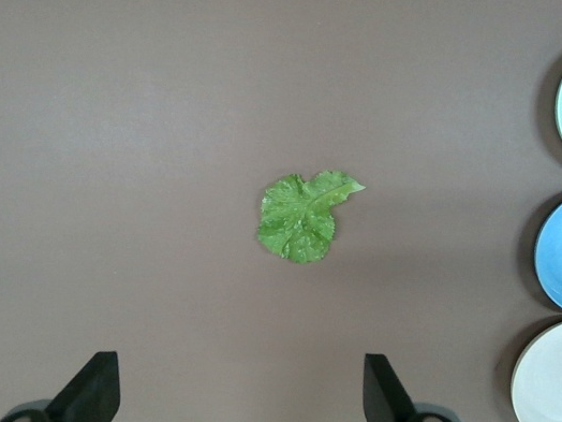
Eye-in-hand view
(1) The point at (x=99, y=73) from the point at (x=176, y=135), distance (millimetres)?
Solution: Approximately 140 mm
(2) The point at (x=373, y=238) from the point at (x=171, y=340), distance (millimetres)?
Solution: Approximately 352 mm
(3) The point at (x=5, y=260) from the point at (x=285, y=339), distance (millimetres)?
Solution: Approximately 449 mm
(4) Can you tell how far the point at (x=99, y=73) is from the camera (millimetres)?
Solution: Approximately 590 mm
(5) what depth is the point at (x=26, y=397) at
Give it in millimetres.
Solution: Approximately 646 mm
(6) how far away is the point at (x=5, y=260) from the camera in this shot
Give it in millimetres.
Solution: Approximately 618 mm
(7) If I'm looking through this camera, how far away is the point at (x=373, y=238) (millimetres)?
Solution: Approximately 633 mm
